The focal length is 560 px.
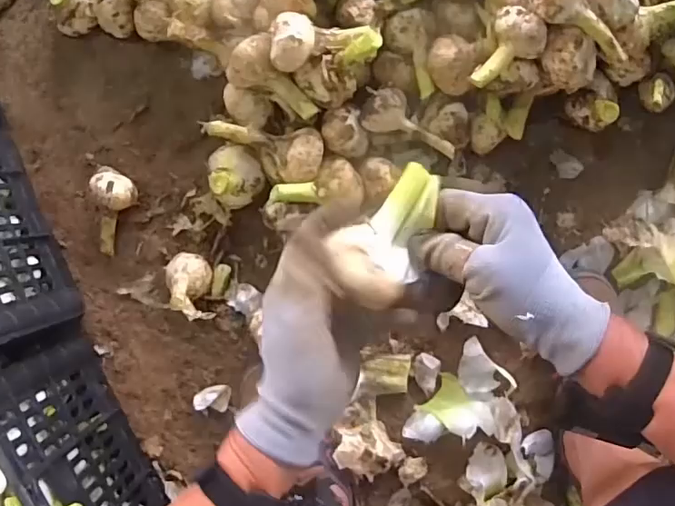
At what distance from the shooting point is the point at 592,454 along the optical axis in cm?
43.5

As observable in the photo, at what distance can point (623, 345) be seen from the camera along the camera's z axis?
0.998 ft

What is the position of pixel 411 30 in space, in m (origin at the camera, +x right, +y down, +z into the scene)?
(0.071, -0.203, 0.481)

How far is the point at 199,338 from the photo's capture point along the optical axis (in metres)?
0.595

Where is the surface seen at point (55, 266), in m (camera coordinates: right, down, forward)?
(-0.320, 0.016, 0.581)

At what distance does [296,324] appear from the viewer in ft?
1.068

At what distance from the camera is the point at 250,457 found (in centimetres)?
33.0

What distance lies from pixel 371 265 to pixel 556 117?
12.74 inches

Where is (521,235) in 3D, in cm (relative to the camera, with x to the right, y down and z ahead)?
(10.9, -1.0, 31.8)

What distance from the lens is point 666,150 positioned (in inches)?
21.00

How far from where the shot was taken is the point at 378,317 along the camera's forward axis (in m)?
0.351

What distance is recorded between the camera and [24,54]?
1.926 feet

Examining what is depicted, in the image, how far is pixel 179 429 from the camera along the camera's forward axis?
24.09 inches

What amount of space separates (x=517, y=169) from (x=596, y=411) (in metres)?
0.275
